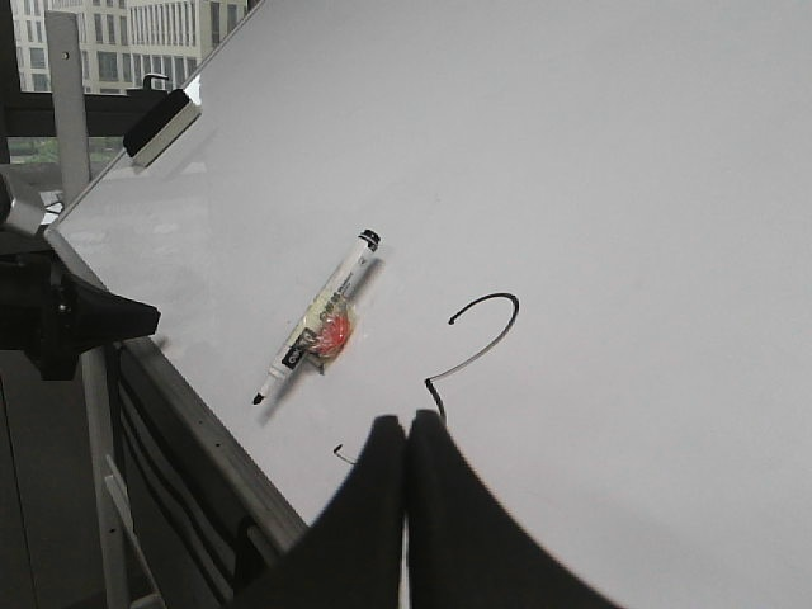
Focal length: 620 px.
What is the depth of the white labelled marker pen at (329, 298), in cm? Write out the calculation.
Physical span: about 13.7 cm
Edge pixels: (256, 403), (376, 234)
Span in the image = sqrt((376 - 256)^2 + (403 - 234)^2) = 207 px
Depth = focal length * physical span / span in the image = 620 * 13.7 / 207 = 41.0 cm
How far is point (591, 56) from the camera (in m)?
0.43
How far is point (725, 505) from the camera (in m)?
0.24
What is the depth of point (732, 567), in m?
0.23
